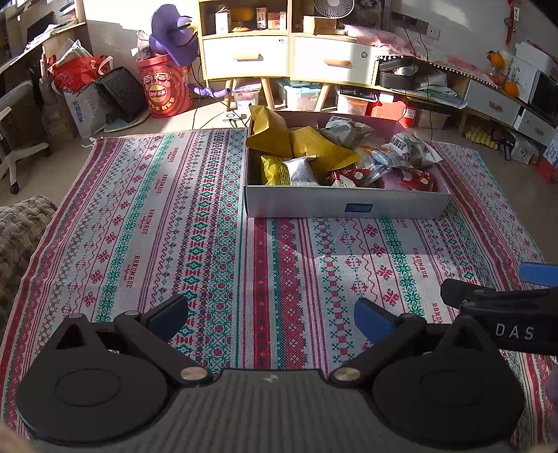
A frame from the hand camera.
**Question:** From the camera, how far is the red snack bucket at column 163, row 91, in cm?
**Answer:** 105.6 centimeters

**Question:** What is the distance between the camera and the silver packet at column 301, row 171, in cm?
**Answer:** 27.1 centimeters

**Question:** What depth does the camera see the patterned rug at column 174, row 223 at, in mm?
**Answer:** 290 millimeters

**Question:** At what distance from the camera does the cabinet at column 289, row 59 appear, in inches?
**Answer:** 36.4 inches

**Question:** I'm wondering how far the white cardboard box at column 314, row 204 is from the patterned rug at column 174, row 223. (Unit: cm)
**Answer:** 16.1 centimeters

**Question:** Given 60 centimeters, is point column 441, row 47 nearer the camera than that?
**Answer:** No

